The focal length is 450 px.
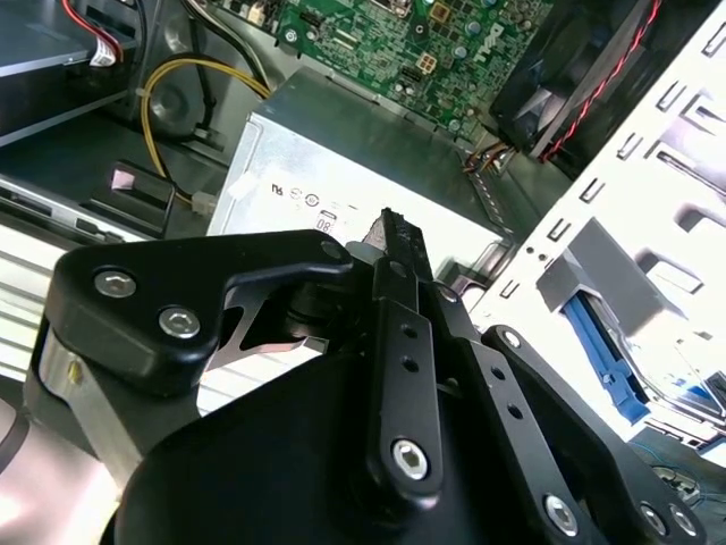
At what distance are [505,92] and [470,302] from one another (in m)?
0.13

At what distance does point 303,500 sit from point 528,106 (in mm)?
240

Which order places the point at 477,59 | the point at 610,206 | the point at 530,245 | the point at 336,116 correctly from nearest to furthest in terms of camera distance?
the point at 530,245
the point at 336,116
the point at 477,59
the point at 610,206

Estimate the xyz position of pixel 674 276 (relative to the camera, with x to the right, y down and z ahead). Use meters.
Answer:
(0.277, 0.006, 0.393)

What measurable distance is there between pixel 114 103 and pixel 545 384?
35.2 centimetres

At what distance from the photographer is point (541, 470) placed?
0.07 meters

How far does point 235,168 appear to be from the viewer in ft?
0.69

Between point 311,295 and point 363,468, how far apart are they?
0.176ft

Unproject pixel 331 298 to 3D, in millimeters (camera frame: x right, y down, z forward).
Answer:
(-7, 7, 111)

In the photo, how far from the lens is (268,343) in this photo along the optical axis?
0.350ft

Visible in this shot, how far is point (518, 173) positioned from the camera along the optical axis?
0.932ft

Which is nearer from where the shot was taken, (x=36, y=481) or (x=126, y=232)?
(x=126, y=232)

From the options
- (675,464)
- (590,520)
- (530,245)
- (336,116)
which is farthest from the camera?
(675,464)

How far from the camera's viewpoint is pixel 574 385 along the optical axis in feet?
1.61

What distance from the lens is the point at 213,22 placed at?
299 mm

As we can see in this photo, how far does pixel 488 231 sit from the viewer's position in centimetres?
22.1

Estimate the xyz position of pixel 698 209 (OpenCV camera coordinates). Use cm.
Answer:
(28.0, -5.0, 36.9)

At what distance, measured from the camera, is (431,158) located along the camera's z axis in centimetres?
28.1

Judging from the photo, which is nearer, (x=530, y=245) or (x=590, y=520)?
(x=590, y=520)

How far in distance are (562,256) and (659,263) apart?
81 millimetres

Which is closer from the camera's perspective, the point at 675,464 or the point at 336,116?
the point at 336,116

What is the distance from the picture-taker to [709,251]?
38.6cm

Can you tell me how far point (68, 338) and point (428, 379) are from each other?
6.1 cm
